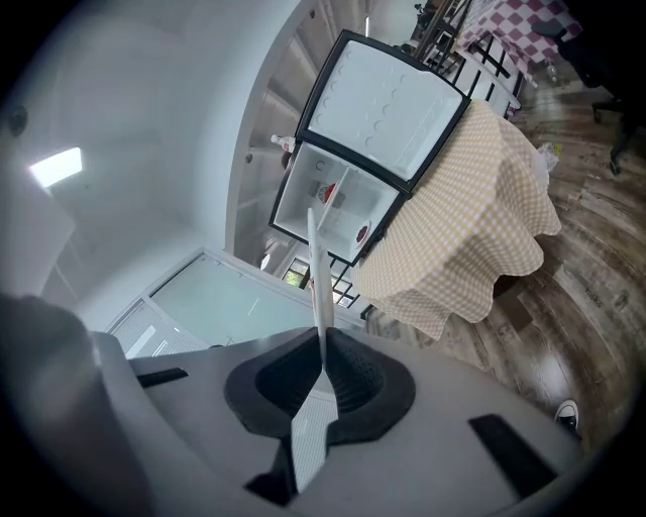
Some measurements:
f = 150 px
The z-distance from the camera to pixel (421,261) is 350mm.
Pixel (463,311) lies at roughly 318mm from the camera.
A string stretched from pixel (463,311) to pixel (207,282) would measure 2106mm.
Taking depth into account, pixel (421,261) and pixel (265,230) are 4064mm apart.
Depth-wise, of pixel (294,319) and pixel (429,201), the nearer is pixel (429,201).
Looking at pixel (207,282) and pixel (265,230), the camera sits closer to pixel (207,282).
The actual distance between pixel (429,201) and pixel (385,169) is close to 184mm.
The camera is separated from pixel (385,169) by 462mm.
